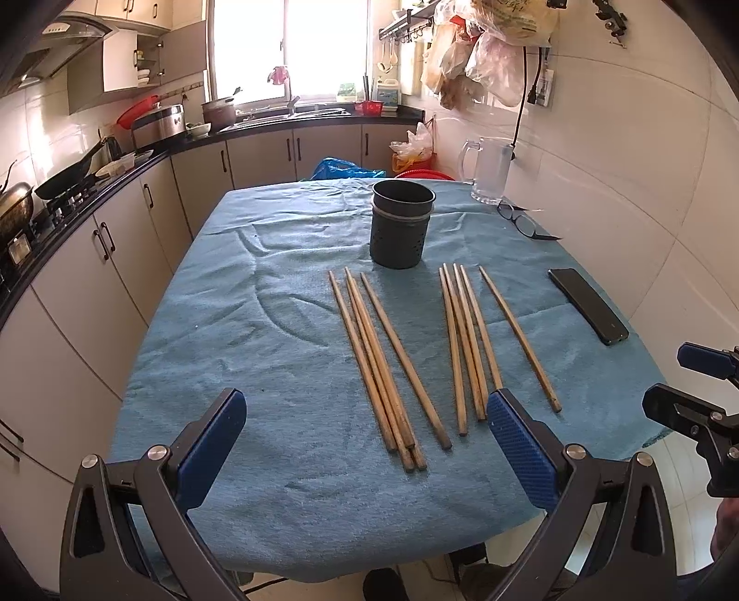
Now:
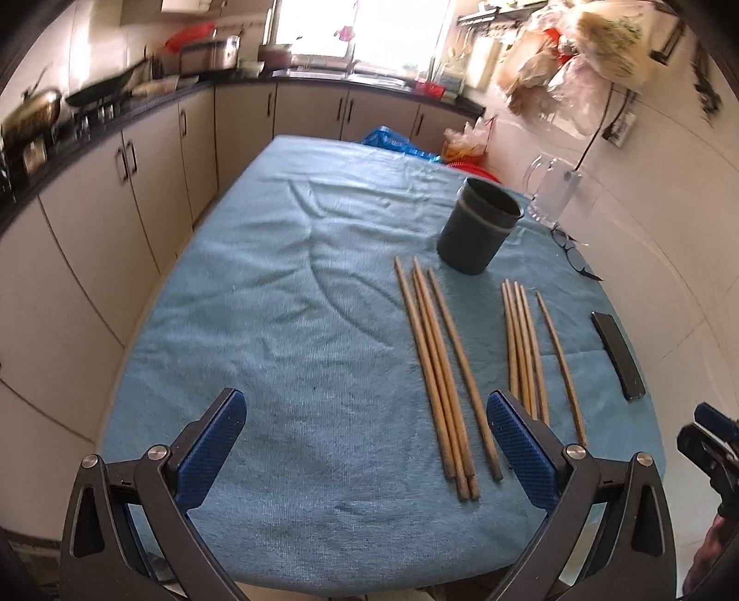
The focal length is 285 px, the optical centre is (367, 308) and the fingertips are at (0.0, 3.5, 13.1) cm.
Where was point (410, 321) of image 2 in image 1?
[343, 322]
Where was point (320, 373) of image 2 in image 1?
[266, 378]
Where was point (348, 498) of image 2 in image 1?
[295, 477]
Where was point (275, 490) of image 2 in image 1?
[236, 477]
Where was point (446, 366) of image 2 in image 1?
[378, 353]
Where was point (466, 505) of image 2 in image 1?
[413, 476]
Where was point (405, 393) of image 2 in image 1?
[341, 382]
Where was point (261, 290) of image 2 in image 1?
[217, 324]
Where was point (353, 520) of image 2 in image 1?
[301, 496]
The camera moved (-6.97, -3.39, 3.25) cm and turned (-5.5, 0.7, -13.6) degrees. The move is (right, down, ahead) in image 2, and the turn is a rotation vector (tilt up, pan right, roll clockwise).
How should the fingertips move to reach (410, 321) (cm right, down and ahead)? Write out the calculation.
In image 1: (343, 322)
Lens distortion: small
With the camera's turn undone = (343, 322) rotated by (5.5, -0.7, 13.6) degrees = (340, 288)
Parallax in x = 340 - 410 = -70 px
Pixels from centre = 340 - 367 = -27 px
Depth = (focal length · move right - pixels from centre · move ahead) / parallax = (285 · (-6.97) - (-27) · 3.25) / (-70) = (-1986.45 - (-87.75)) / (-70) = -1898.7 / (-70) = 27.1 cm
Right of the camera = (x - centre x) · depth / focal length = (410 - 367) · 27.1 / 285 = 4.1 cm
Down from the camera = (y - centre y) · depth / focal length = (321 - 308) · 27.1 / 285 = 1.2 cm
From the fingertips = (right, down, depth) - fingertips = (4.1, 1.2, 27.1) - (0.0, 3.5, 13.1) = (4.1, -2.3, 14.0) cm
Between the fingers? no
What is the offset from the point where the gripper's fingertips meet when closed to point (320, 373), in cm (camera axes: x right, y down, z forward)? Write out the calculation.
In image 1: (266, 378)
Lens distortion: too large to triangulate
Depth ≈ 21.8 cm
Right of the camera ≈ -3.7 cm
Down from the camera ≈ 5.1 cm
From the fingertips = (right, down, depth) - fingertips = (-3.7, 5.1, 21.8) - (0.0, 3.5, 13.1) = (-3.7, 1.6, 8.7) cm
Between the fingers? no
